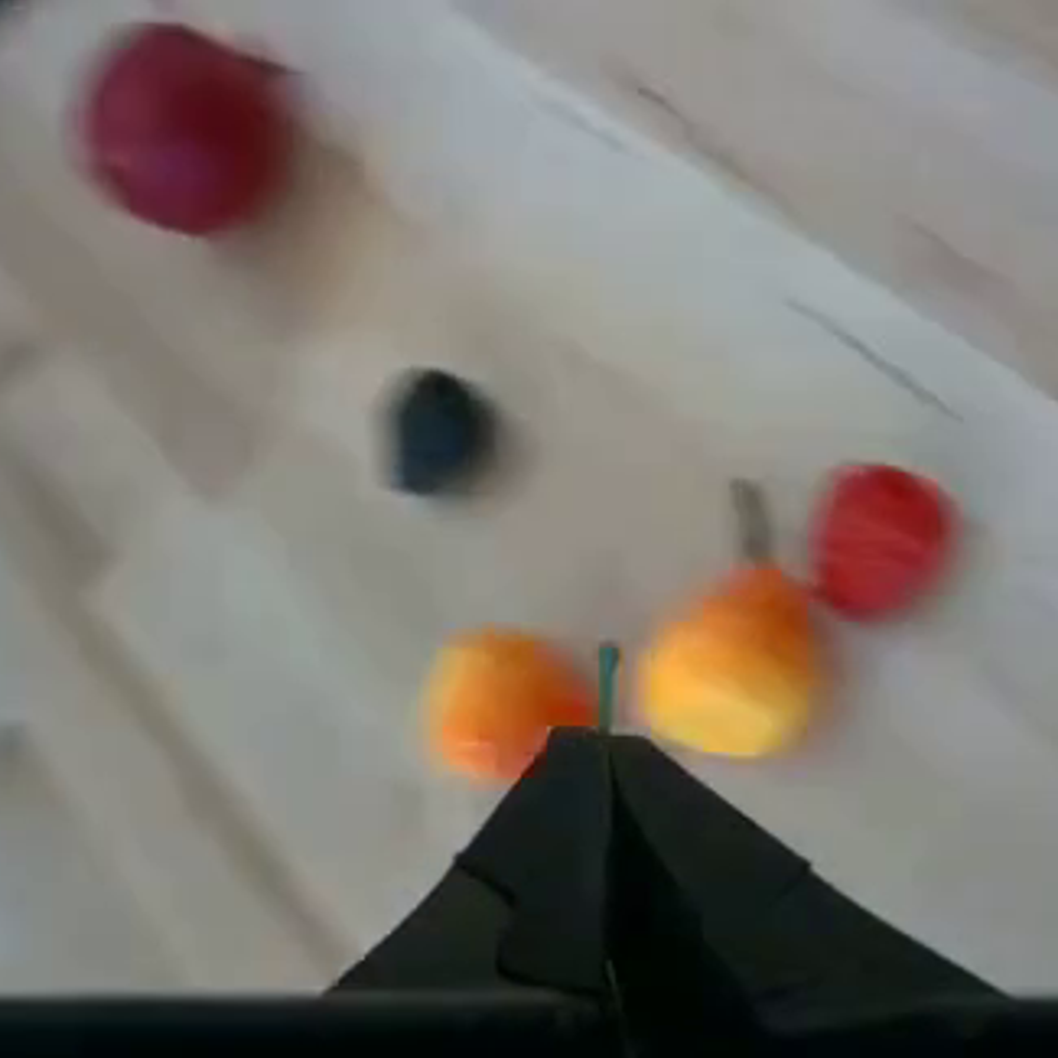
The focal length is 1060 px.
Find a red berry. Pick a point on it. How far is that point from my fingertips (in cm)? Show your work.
Where the fingertips would meet: at (601, 776), depth ≈ 11.0 cm
Red berry: at (890, 519), depth ≈ 17.2 cm
Ahead = object depth − fingertip depth = 17.2 − 11.0 = 6.2 cm
Right of the fingertips ≈ 5.3 cm
Down from the fingertips ≈ -3.1 cm
Straight-line distance = √(ahead² + right² + down²) = √(6.2² + 5.3² + (-3.1)²) = 8.7 cm
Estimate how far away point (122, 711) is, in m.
0.274
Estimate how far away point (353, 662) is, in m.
0.241
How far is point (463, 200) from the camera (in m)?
0.243
